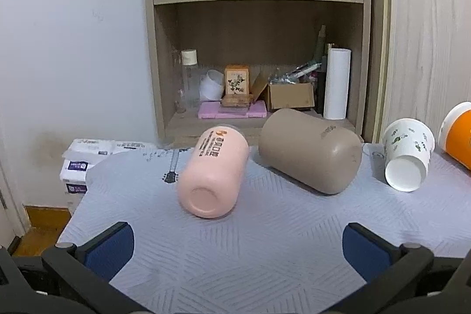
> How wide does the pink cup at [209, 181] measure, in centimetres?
5.6 cm
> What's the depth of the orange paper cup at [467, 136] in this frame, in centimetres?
37.1 cm
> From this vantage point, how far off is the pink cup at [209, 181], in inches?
11.6 in
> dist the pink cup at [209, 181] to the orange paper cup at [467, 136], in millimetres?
357 mm
